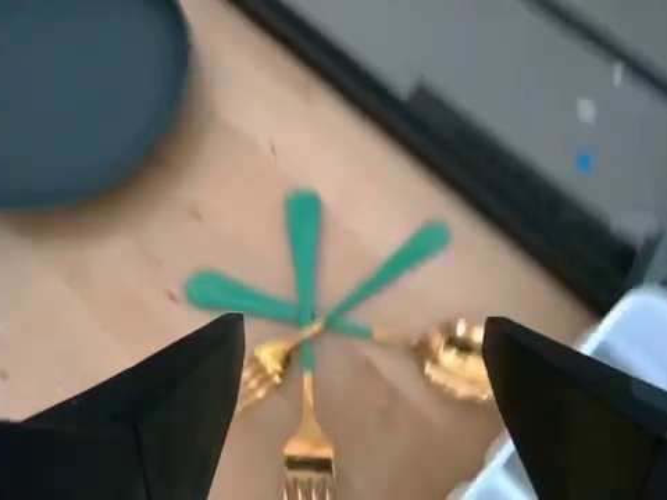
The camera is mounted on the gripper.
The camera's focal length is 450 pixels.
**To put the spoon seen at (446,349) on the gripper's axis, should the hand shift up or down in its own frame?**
To aim directly at the spoon seen at (446,349), the end effector must shift, in its own frame, down.

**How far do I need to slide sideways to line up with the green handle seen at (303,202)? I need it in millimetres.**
22 millimetres left to line up with the green handle seen at (303,202).

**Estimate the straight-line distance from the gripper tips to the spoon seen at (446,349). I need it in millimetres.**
It measures 147 millimetres.

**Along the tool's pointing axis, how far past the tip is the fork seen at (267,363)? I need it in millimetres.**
Approximately 111 millimetres.

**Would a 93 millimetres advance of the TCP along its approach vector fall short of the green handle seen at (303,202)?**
Yes

